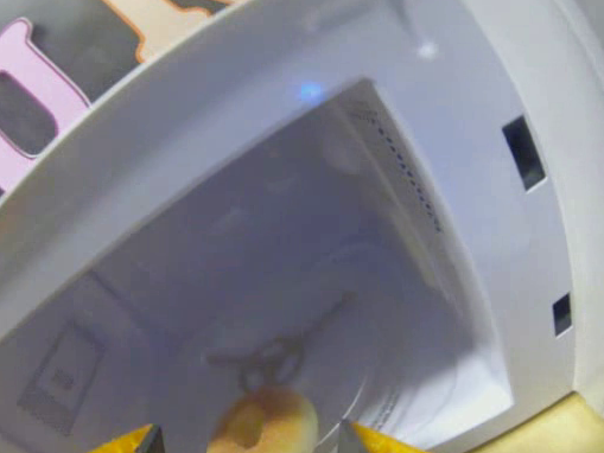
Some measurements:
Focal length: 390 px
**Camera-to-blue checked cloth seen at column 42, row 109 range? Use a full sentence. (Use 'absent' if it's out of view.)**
absent

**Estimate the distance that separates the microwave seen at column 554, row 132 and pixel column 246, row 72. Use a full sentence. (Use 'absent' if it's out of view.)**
The 3D distance between the microwave seen at column 554, row 132 and pixel column 246, row 72 comes to 8.4 cm.

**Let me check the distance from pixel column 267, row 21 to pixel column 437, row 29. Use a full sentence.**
distance from pixel column 267, row 21 to pixel column 437, row 29 is roughly 4.2 cm

